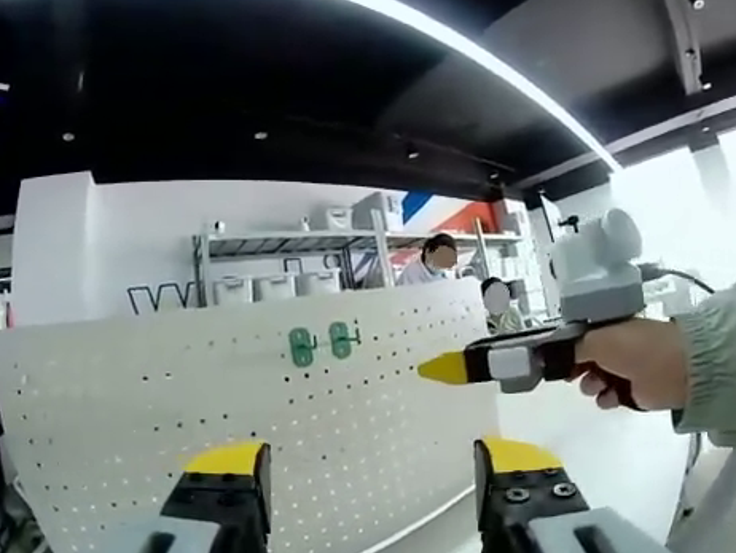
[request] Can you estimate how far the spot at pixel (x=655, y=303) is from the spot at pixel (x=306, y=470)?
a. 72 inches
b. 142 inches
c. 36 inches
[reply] b
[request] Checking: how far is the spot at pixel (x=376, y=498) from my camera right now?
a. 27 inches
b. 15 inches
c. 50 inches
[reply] b
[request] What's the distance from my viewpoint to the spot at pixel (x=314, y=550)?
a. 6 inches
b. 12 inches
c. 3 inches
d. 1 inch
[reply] b
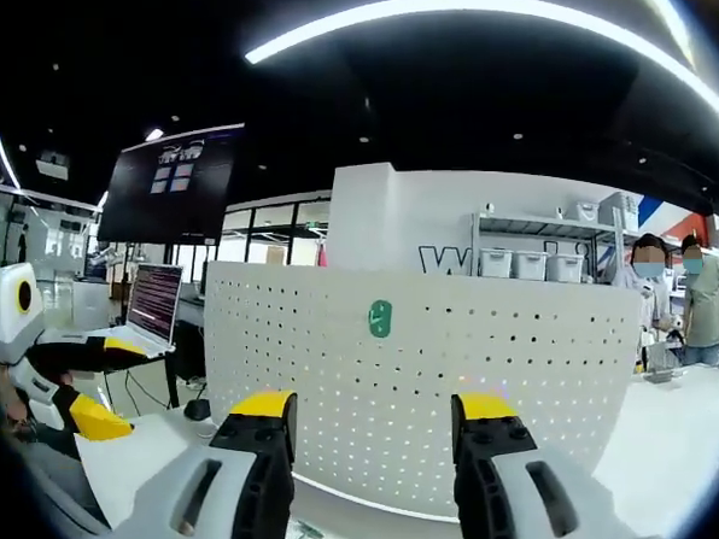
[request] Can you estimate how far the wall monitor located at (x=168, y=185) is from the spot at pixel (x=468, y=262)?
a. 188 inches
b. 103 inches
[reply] b
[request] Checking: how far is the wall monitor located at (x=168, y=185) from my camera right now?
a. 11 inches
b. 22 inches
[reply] b
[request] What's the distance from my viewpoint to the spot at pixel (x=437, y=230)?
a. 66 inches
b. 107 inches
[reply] b
